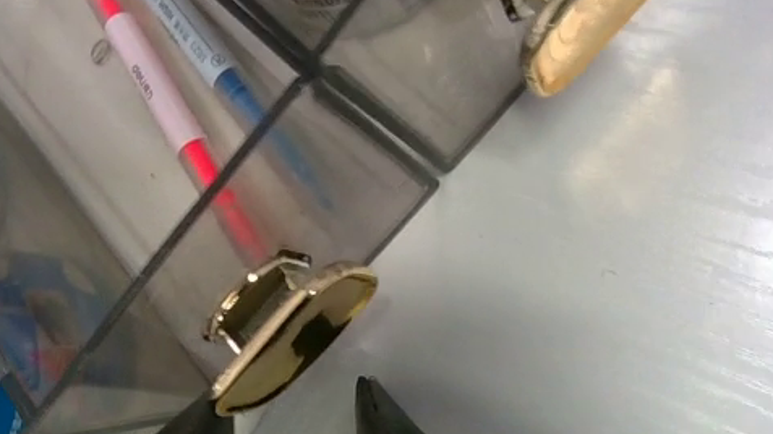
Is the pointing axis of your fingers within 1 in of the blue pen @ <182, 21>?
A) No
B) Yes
A) No
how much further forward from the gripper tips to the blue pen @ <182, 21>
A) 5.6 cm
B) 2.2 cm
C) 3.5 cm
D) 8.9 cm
D) 8.9 cm
